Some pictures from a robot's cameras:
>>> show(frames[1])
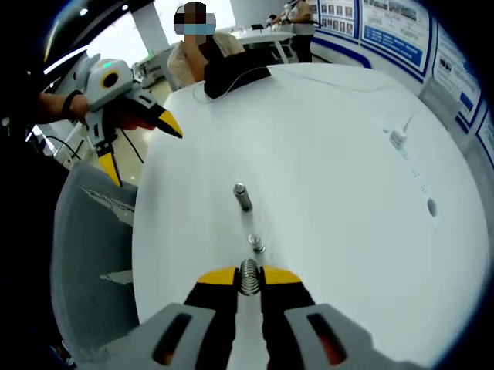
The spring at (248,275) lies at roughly 0.103 metres from the camera.
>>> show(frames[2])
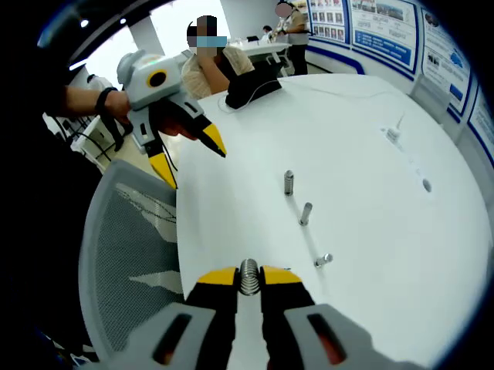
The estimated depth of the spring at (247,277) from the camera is 0.103 metres.
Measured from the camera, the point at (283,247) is 0.240 metres away.
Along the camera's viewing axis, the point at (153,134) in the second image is 0.169 metres out.
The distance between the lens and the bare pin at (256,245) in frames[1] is 0.163 metres.
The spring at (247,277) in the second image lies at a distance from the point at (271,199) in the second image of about 0.197 metres.
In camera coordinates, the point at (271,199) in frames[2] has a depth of 0.290 metres.
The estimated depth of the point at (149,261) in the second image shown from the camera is 0.251 metres.
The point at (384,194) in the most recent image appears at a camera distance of 0.245 metres.
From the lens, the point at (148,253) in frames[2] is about 0.259 metres away.
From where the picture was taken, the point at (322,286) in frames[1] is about 0.167 metres away.
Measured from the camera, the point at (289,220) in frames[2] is 0.263 metres away.
